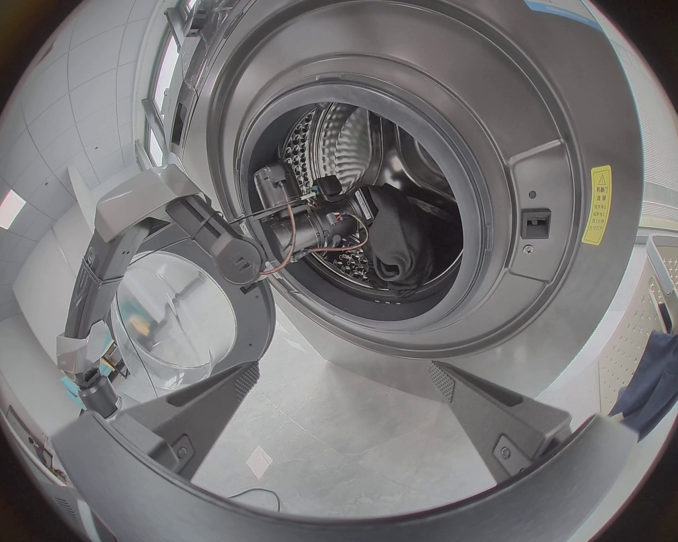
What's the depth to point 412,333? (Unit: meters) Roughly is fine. 0.25m
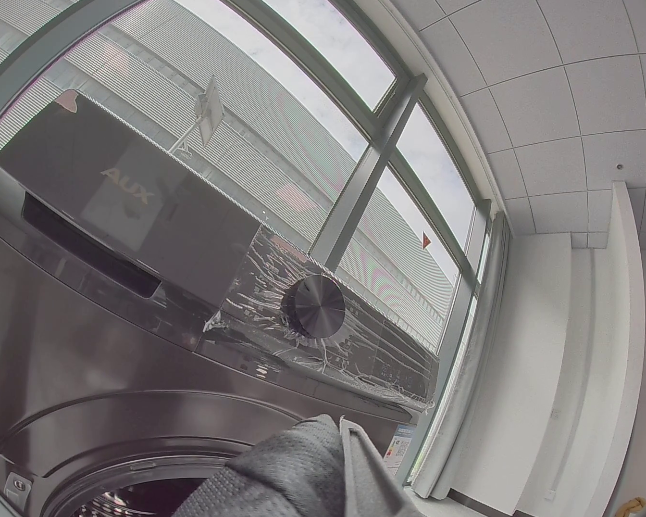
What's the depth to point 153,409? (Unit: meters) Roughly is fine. 0.15m
